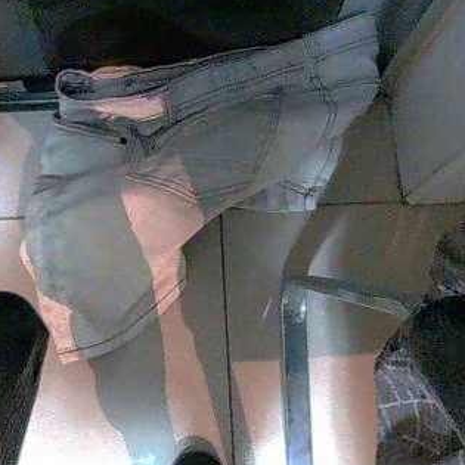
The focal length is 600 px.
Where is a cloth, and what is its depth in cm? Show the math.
Pixel: (157, 149)
Opposite edges: (25, 224), (334, 166)
Size in the image = √((334 - 25)² + (224 - 166)²) = 314 px
Actual size ≈ 33.0 cm
Depth = focal length × actual size / size in the image = 600 × 33.0 / 314 = 63.1 cm
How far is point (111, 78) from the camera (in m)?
0.638
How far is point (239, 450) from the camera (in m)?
0.641
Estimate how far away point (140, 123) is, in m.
0.640
